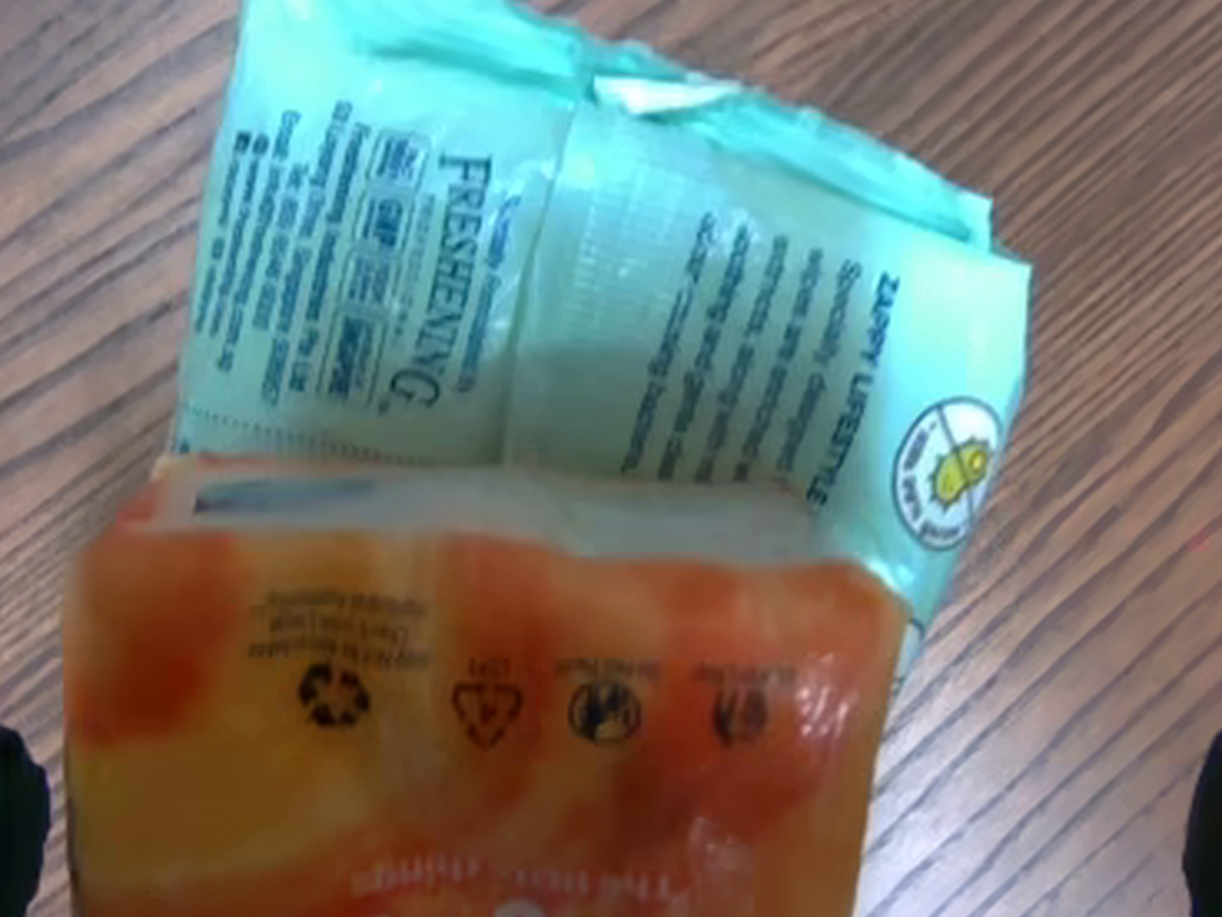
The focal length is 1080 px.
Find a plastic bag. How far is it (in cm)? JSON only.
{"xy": [569, 260], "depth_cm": 8.5}
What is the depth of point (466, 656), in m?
0.070
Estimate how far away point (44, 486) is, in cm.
18.7
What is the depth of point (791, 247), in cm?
8.5
